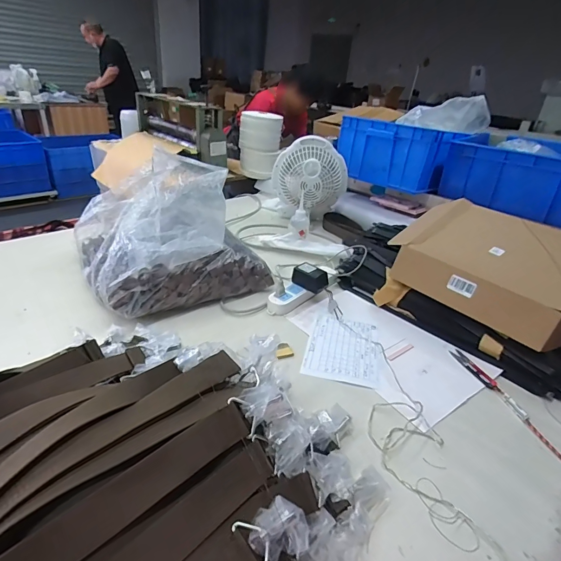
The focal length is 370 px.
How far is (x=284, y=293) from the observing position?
83.6 centimetres

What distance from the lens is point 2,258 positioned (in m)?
0.91

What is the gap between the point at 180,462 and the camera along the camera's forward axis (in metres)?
0.36

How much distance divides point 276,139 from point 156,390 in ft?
4.44

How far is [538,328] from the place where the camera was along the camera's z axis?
677 millimetres

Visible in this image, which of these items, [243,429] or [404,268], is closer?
[243,429]

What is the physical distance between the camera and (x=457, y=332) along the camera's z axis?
774 millimetres

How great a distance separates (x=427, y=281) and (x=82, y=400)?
0.68 meters

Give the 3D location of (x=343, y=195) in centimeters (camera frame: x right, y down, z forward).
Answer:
(22.6, -30.4, 131.1)

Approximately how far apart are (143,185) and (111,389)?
0.66 meters

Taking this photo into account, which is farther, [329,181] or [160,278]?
[329,181]

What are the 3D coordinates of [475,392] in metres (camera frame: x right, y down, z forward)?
(0.348, 0.199, 0.653)

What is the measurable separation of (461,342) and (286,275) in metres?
0.45

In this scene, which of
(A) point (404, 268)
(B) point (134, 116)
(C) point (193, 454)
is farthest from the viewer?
(B) point (134, 116)

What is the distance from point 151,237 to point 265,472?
1.818 ft

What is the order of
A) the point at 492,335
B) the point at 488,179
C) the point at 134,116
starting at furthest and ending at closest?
1. the point at 134,116
2. the point at 488,179
3. the point at 492,335

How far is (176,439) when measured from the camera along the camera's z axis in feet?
1.21

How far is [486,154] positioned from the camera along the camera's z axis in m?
1.14

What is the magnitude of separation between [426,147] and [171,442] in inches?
45.04

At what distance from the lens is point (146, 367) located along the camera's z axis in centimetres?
48.3

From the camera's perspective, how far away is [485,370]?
0.70 m

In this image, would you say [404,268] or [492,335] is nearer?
[492,335]

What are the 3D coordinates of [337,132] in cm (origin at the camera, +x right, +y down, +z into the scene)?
(22.5, -58.6, 144.4)
